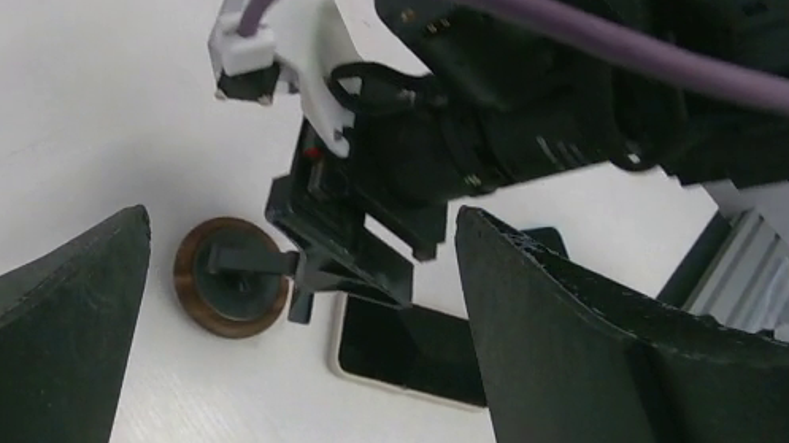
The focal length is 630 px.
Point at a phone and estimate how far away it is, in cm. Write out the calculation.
Pixel: (411, 351)
Opposite edges: (403, 392), (423, 307)
Apparent size = sqrt((423 - 403)**2 + (392 - 307)**2) = 87 px
True size ~ 7.1 cm
Depth = focal length * true size / apparent size = 630 * 7.1 / 87 = 51.4 cm
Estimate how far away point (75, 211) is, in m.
0.46
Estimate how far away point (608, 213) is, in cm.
68.1
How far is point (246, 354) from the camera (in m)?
0.47
